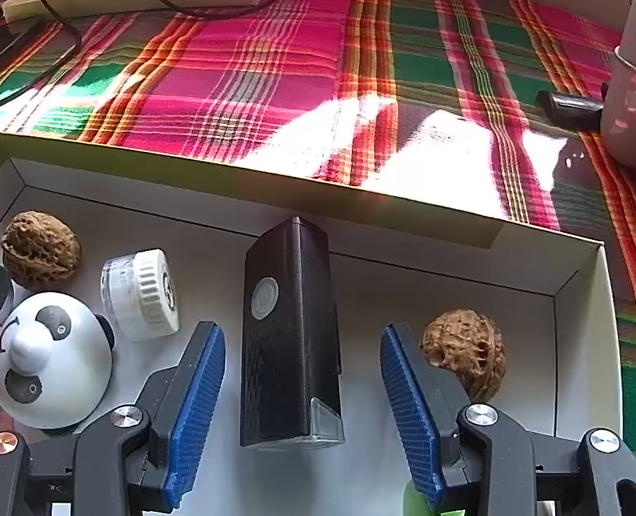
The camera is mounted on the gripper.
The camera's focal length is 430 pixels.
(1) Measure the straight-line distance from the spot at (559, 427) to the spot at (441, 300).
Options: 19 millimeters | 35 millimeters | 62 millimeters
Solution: 62 millimeters
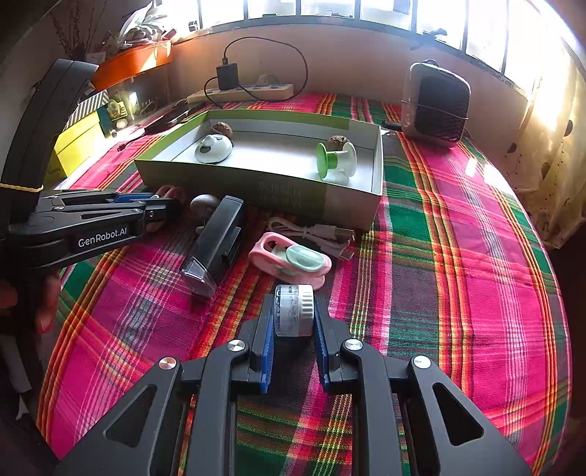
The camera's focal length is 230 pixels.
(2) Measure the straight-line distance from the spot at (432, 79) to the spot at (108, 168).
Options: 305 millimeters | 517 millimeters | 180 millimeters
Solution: 517 millimeters
